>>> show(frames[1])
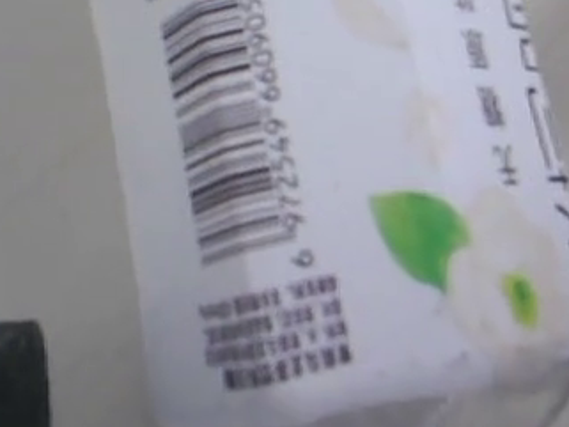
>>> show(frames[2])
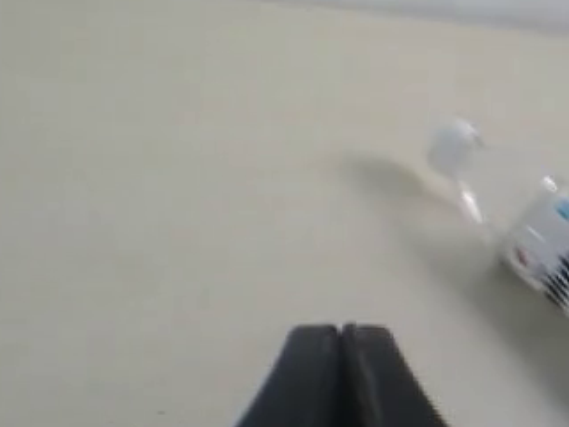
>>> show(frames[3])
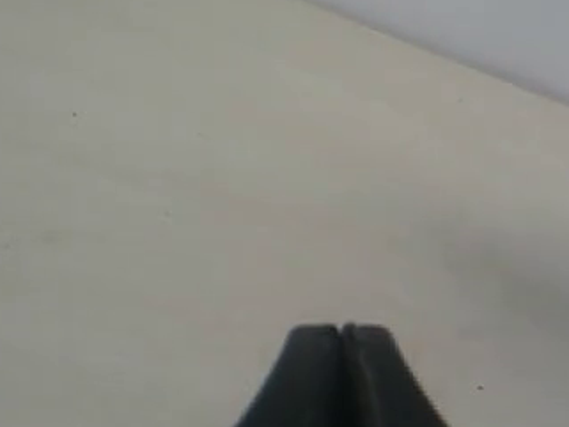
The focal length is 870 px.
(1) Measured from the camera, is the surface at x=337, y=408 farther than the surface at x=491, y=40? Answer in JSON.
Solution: {"answer": false}
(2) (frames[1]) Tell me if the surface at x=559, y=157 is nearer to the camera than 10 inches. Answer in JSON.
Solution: {"answer": true}
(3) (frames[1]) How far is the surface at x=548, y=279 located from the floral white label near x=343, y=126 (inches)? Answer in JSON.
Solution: {"answer_in": 1.2}
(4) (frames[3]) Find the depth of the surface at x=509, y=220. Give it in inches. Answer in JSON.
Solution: {"answer_in": 22.0}
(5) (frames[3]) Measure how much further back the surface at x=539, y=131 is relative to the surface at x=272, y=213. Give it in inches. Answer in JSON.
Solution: {"answer_in": 9.0}
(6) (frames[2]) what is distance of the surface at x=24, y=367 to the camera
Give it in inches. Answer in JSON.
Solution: {"answer_in": 16.3}
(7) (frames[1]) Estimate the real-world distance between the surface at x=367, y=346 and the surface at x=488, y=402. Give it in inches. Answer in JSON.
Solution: {"answer_in": 0.7}
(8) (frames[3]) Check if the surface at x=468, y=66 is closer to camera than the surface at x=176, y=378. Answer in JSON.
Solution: {"answer": false}
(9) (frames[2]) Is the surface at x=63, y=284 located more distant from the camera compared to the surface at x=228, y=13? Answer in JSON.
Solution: {"answer": false}
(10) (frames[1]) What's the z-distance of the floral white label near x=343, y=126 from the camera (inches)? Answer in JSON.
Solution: {"answer_in": 4.0}
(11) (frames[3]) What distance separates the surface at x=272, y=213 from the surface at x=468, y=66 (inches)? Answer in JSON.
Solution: {"answer_in": 13.9}
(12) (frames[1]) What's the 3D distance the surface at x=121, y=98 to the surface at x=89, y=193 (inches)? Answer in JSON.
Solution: {"answer_in": 2.2}
